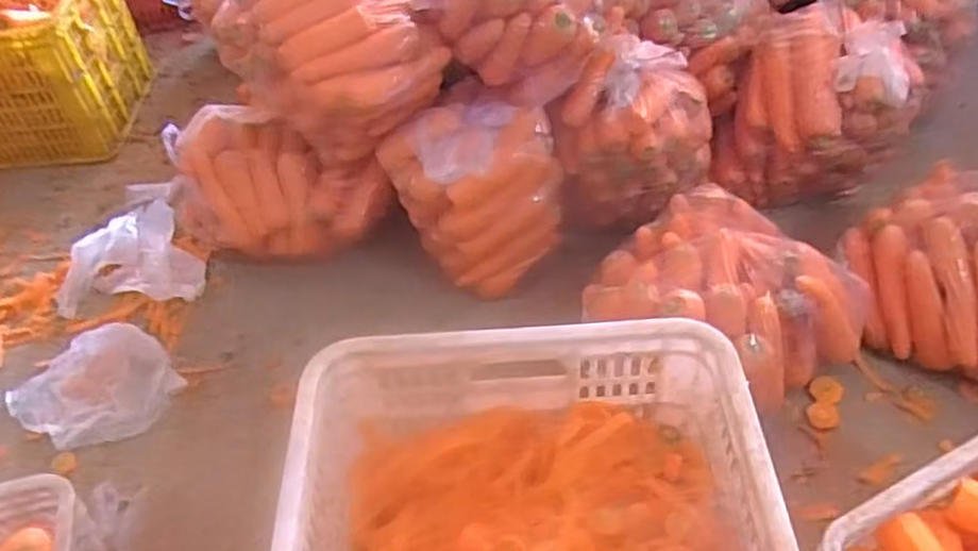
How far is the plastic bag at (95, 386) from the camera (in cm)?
112.7
